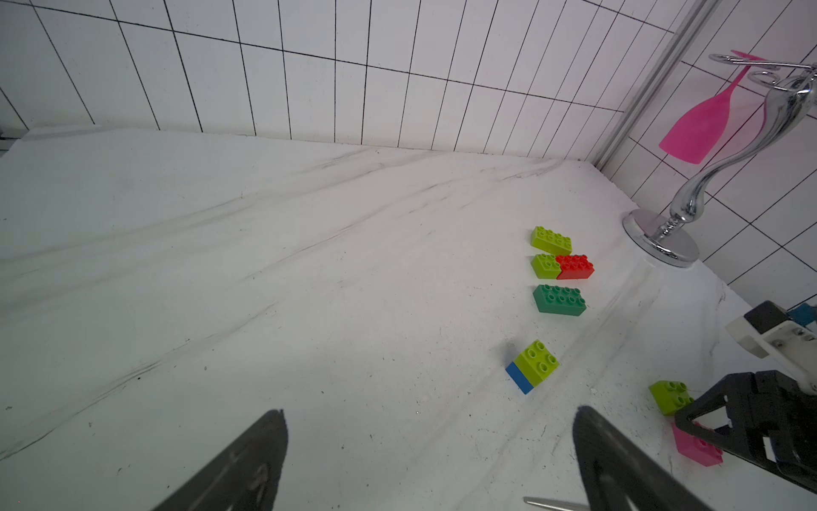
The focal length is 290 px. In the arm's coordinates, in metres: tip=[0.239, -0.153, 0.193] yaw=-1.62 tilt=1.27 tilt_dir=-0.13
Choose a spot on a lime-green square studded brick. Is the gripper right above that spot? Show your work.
Lime-green square studded brick: pixel (546, 240)
Where the gripper would land: (361, 502)
Gap right in the picture: about 0.248 m
Gap up in the picture: about 0.317 m
Picture right, in the arm's axes = (cos(yaw), sin(yaw)) = (cos(-1.62), sin(-1.62)) = (-0.049, -0.999)
Picture up, in the arm's axes = (-sin(yaw), cos(yaw)) = (0.999, -0.049)
Move = gap right * picture right + gap up * picture up = 0.248 * (-0.049, -0.999) + 0.317 * (0.999, -0.049) = (0.305, -0.263) m
Goal = tip + move = (0.239, -0.153) + (0.305, -0.263) = (0.544, -0.416) m
Distance to move = sqrt(0.305^2 + (-0.263)^2) = 0.403 m
Lined up (within 0.02 m)? 0.403 >= 0.02, so no
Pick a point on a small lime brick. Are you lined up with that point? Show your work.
Small lime brick: pixel (670, 394)
Where the gripper would land: (361, 502)
Gap right in the picture: about 0.339 m
Gap up in the picture: about 0.098 m
Picture right, in the arm's axes = (cos(yaw), sin(yaw)) = (cos(-1.62), sin(-1.62)) = (-0.049, -0.999)
Picture up, in the arm's axes = (-sin(yaw), cos(yaw)) = (0.999, -0.049)
Move = gap right * picture right + gap up * picture up = 0.339 * (-0.049, -0.999) + 0.098 * (0.999, -0.049) = (0.081, -0.343) m
Goal = tip + move = (0.239, -0.153) + (0.081, -0.343) = (0.320, -0.496) m
Distance to move = sqrt(0.081^2 + (-0.343)^2) = 0.352 m
Lined up (within 0.02 m)? 0.352 >= 0.02, so no
